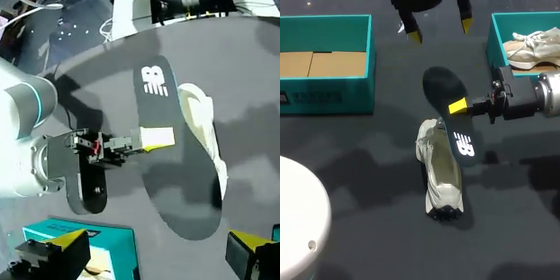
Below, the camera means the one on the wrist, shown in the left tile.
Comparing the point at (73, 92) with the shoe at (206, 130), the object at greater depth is the point at (73, 92).
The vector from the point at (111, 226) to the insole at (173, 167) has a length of 413 mm.
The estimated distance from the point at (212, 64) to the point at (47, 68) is 2013 mm.
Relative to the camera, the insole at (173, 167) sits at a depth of 223 mm.
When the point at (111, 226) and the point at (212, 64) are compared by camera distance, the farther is the point at (111, 226).
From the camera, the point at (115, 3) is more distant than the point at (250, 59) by 484 mm.
